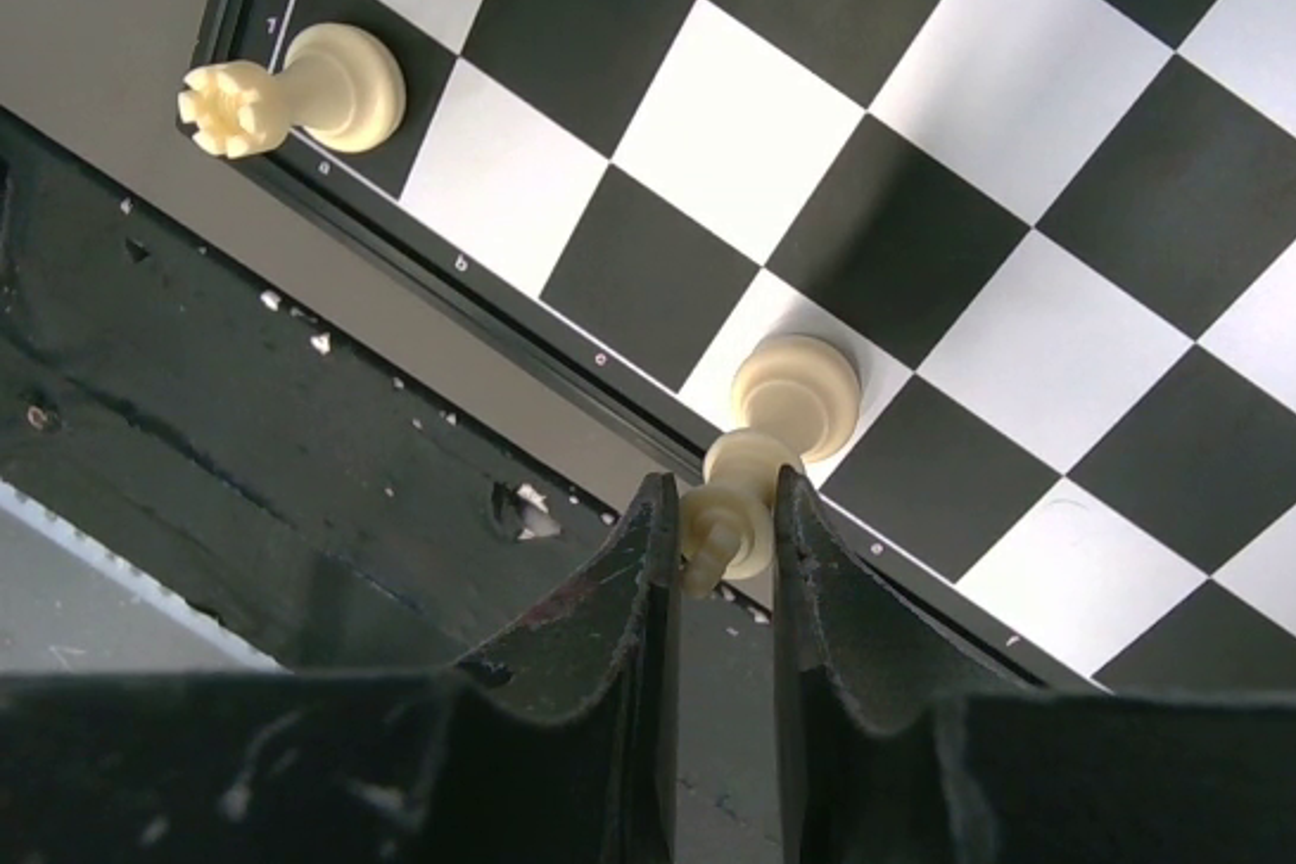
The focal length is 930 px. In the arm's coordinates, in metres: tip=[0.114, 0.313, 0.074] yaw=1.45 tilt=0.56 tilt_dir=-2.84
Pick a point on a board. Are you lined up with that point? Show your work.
Board: pixel (1088, 108)
Going straight down, the gripper lands at: (736, 492)
Offset right in the picture: about 0.049 m
Offset up in the picture: about 0.058 m
Picture right, in the arm's axes = (cos(yaw), sin(yaw)) = (cos(1.45), sin(1.45)) = (0.121, 0.993)
Picture up, in the arm's axes = (-sin(yaw), cos(yaw)) = (-0.993, 0.121)
Move = offset right * picture right + offset up * picture up = 0.049 * (0.121, 0.993) + 0.058 * (-0.993, 0.121) = (-0.052, 0.056) m
New position = tip + move = (0.114, 0.313) + (-0.052, 0.056) = (0.062, 0.369) m
Distance to move = sqrt((-0.052)^2 + 0.056^2) = 0.076 m
Lined up (within 0.02 m)? 0.076 >= 0.02, so no
